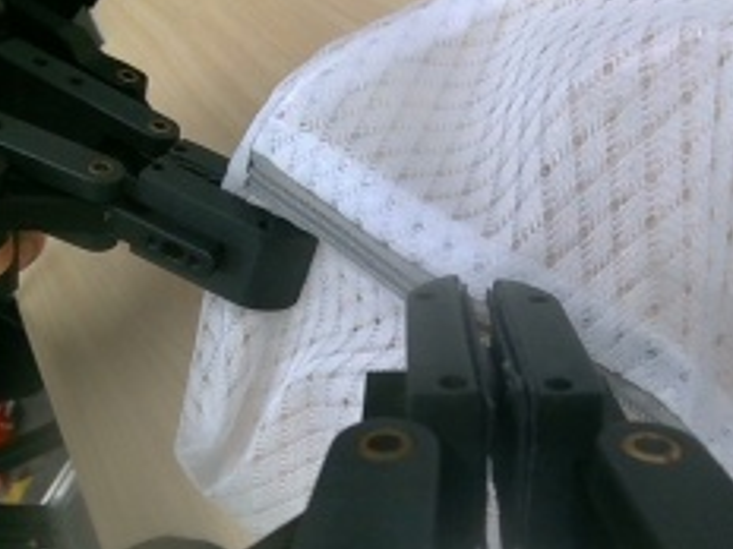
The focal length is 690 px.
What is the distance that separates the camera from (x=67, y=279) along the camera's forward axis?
314mm

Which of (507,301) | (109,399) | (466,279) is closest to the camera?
(507,301)

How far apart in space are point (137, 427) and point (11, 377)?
1.232m

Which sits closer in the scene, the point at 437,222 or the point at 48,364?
the point at 437,222

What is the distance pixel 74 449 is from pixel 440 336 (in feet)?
0.748

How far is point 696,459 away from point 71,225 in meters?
0.112

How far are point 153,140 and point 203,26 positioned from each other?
0.591ft

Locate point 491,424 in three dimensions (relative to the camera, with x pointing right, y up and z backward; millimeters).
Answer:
(15, -18, -82)

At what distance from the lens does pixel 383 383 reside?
0.086 metres

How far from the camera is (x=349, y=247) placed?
0.419ft

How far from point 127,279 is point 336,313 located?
160mm

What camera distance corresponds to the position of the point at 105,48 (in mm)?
363

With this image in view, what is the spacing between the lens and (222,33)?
29.0cm

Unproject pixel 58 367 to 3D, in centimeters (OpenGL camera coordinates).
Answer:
(-12.8, -3.9, -29.6)

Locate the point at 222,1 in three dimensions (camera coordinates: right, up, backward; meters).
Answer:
(-0.060, 0.115, -0.298)

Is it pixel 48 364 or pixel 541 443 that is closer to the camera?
pixel 541 443

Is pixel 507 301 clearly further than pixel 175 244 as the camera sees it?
No

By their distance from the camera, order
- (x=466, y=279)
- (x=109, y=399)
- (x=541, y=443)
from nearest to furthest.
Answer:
1. (x=541, y=443)
2. (x=466, y=279)
3. (x=109, y=399)

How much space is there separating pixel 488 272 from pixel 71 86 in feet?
0.310

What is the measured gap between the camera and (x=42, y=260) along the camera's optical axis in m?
0.336

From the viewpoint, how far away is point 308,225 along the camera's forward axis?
0.137 m

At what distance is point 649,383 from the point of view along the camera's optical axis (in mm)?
103

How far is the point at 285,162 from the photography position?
13.6cm
